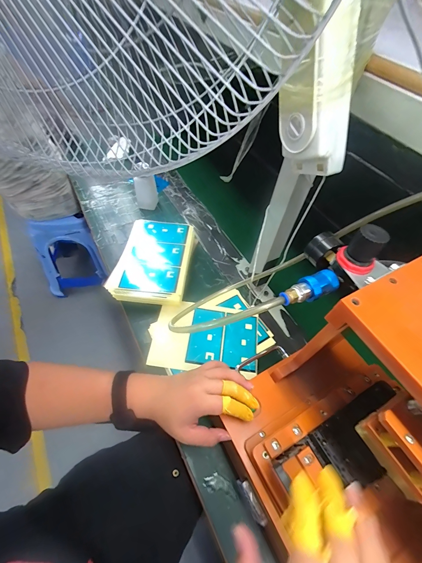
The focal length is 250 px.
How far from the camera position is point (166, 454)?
474mm

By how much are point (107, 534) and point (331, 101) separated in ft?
2.235

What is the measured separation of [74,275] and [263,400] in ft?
4.427

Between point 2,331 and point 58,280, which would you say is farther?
point 2,331

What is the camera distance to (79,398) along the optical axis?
1.223 ft

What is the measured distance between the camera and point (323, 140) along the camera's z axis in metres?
0.296

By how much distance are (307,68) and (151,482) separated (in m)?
0.645

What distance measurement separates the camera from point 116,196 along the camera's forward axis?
82.2 cm

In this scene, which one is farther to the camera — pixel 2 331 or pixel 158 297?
pixel 2 331

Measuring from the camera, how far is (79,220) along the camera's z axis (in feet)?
3.577

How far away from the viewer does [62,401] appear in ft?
1.198

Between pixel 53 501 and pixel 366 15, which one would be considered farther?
pixel 53 501

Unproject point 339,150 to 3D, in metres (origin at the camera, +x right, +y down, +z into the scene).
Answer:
(0.156, -0.160, 0.308)

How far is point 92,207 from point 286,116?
66.6 cm

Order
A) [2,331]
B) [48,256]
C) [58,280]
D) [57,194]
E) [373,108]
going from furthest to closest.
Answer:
[2,331] → [58,280] → [48,256] → [57,194] → [373,108]

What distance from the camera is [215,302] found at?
0.610 meters

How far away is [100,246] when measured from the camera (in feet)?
2.328

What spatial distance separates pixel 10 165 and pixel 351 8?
3.201 ft

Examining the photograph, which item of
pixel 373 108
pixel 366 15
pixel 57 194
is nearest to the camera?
pixel 366 15

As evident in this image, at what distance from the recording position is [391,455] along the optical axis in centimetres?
22.3

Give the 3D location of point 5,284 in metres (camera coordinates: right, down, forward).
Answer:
(-1.245, 0.021, 1.538)

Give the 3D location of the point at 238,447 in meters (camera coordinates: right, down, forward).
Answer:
(0.038, 0.226, 0.346)

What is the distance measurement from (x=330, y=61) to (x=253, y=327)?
17.86 inches
